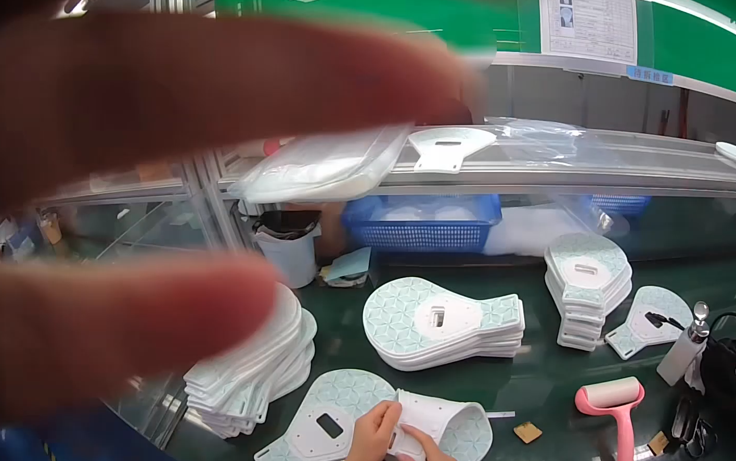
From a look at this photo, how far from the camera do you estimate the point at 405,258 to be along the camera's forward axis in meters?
0.78

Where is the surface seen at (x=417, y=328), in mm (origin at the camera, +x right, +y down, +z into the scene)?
(78, 160, 500)

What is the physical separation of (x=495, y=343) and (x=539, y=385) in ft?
0.45

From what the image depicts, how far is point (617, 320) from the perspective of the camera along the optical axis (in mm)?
479

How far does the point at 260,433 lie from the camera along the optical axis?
429 millimetres

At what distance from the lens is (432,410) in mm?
383

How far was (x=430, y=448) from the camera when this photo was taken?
328 millimetres

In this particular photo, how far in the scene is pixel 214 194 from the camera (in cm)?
61.1

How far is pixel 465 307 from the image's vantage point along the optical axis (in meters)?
0.51

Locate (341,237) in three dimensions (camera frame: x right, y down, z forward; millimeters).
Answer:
(-70, 19, 842)

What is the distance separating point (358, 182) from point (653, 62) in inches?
24.28

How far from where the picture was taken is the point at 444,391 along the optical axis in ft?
1.60

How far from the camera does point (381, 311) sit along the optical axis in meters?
0.54

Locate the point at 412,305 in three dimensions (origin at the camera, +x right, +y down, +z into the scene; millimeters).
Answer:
(75, 131, 542)
